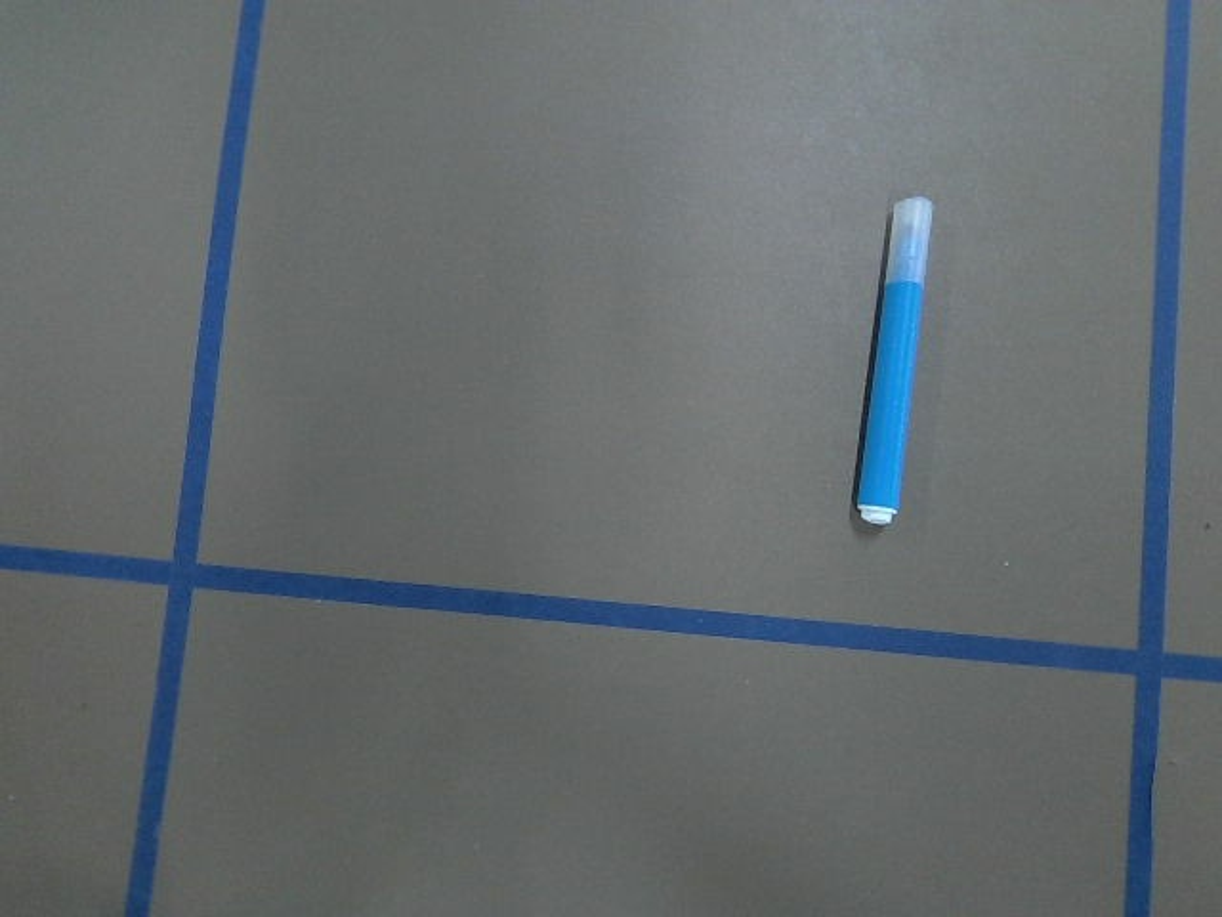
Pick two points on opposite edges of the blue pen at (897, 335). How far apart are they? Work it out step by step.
Real size ~ 13.5 cm
Edges: (876, 524), (913, 197)
Apparent size = sqrt((913 - 876)**2 + (524 - 197)**2) = 329 px
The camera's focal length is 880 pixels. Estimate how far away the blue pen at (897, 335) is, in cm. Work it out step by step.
Depth = focal length * real size / apparent size = 880 * 13.5 / 329 = 36.1 cm
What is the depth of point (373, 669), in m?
0.359
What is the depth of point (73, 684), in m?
0.361
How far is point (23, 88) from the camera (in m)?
0.386
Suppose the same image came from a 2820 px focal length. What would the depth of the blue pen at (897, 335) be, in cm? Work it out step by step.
Depth = focal length * real size / apparent size = 2820 * 13.5 / 329 = 115.7 cm
